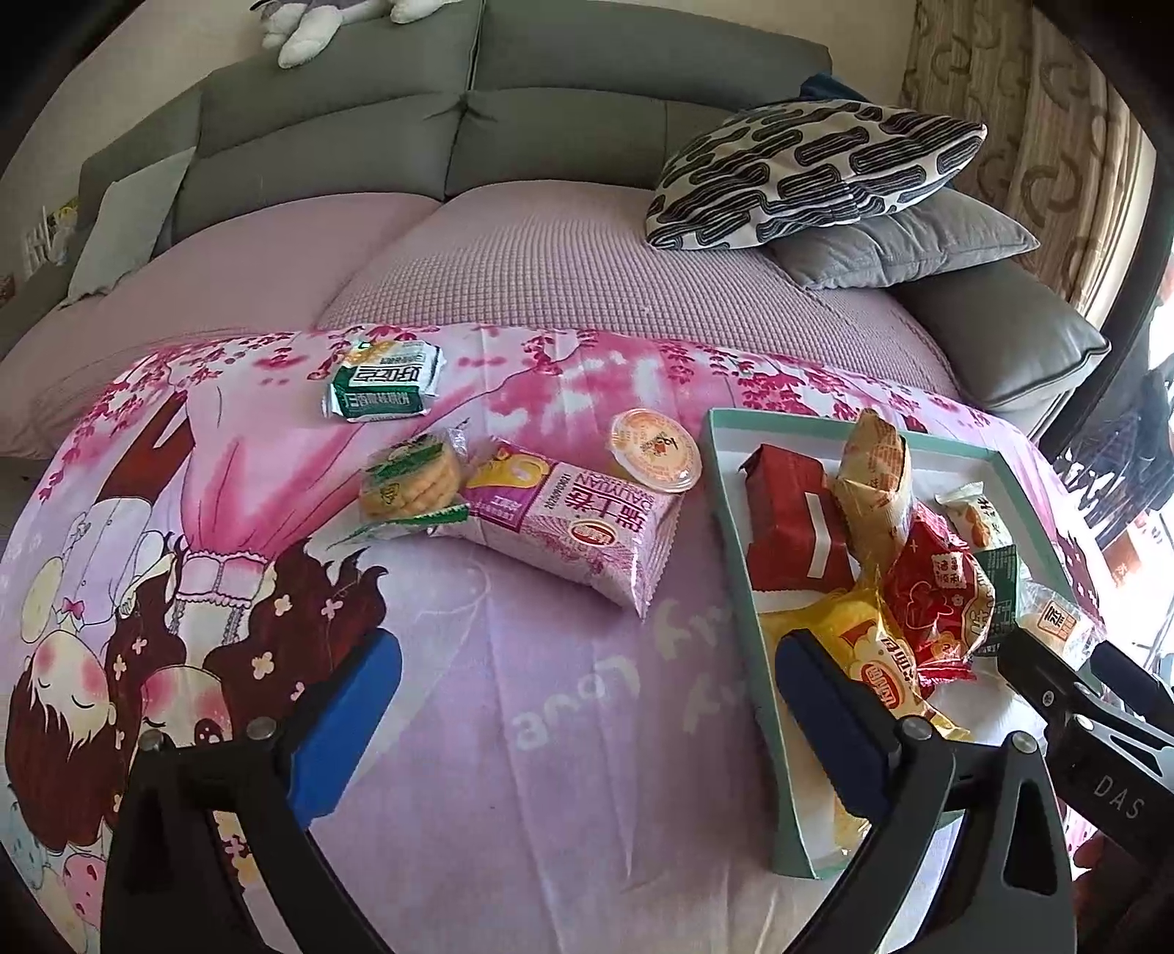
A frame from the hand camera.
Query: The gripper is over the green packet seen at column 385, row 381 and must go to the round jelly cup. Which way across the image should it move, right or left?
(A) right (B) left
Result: A
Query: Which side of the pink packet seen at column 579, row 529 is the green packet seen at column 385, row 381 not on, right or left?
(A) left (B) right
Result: B
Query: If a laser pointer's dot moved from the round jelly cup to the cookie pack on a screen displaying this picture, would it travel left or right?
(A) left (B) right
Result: A
